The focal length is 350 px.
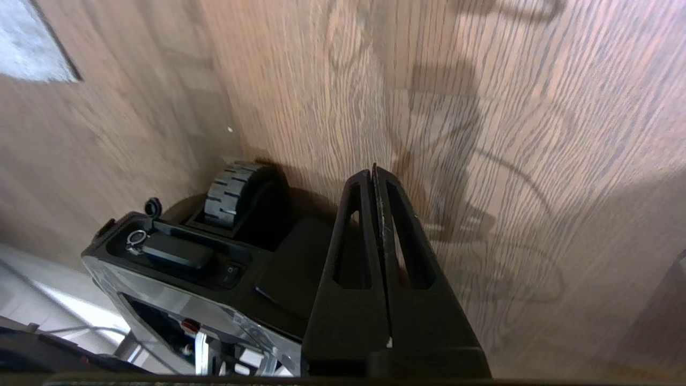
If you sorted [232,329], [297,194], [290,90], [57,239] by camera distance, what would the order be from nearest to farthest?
1. [232,329]
2. [290,90]
3. [297,194]
4. [57,239]

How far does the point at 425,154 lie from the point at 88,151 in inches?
29.02

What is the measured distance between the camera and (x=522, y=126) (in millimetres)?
365

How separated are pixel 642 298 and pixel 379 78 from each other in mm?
493

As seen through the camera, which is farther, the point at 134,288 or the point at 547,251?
the point at 547,251

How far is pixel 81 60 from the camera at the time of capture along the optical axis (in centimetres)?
55.4

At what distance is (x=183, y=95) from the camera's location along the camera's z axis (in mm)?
522

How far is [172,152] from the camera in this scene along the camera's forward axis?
0.64 metres

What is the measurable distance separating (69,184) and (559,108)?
3.700 ft

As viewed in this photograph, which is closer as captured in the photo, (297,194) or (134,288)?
(134,288)

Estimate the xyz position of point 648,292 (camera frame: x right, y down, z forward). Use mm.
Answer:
(436, 144, 468)

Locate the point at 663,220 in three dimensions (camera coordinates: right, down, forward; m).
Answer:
(0.375, 0.035, 0.384)

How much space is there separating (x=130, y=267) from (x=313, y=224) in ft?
0.81

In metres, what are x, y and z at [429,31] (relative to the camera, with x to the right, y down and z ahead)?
(0.088, -0.155, 0.334)

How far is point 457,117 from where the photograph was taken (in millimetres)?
384

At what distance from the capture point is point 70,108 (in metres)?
0.66

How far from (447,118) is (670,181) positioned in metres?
0.24

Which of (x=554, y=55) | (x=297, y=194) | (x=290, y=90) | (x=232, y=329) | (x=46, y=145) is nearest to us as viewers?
(x=554, y=55)

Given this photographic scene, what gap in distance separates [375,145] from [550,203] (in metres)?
0.23

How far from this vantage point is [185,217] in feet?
1.67

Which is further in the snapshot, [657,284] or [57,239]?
[57,239]

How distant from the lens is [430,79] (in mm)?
365

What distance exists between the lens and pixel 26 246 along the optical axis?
1591mm
